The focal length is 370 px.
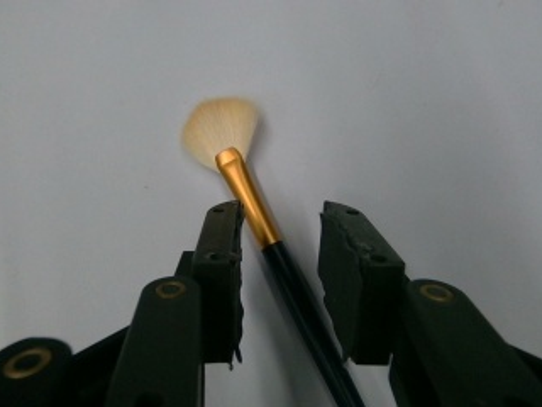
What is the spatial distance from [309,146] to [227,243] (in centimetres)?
6.4

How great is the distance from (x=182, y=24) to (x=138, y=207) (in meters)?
0.08

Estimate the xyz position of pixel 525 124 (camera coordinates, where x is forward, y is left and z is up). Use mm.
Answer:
(133, -88, 27)

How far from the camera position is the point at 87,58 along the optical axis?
0.14 m

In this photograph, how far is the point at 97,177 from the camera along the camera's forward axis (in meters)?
0.13

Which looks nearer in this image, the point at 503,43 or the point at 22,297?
the point at 22,297

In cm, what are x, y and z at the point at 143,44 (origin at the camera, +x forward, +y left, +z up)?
(14.4, 5.1, 6.3)

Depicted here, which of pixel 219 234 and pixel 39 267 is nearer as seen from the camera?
pixel 219 234

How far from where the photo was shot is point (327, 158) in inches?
5.13

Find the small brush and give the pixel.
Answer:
(246, 192)

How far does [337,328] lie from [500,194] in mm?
82

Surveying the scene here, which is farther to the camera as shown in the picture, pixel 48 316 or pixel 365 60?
pixel 365 60

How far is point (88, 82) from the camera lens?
0.458 ft

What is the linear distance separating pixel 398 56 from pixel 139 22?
103 millimetres

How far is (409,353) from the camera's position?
6.6cm

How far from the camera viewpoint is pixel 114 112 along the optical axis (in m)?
0.14

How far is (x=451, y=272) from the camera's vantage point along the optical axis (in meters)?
0.12

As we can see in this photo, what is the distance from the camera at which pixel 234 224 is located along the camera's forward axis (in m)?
0.09
